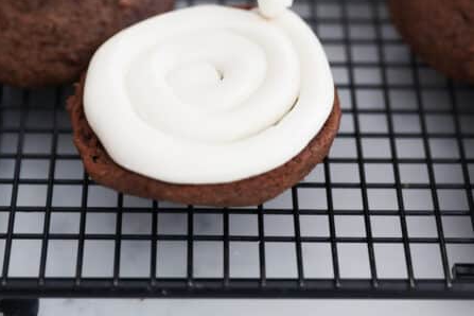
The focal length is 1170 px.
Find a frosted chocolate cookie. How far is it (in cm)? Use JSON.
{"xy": [206, 107], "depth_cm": 30.1}
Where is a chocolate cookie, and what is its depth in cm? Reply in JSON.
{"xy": [196, 192], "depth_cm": 29.4}
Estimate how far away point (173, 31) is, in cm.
31.6
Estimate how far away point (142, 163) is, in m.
0.292
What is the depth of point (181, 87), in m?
0.305
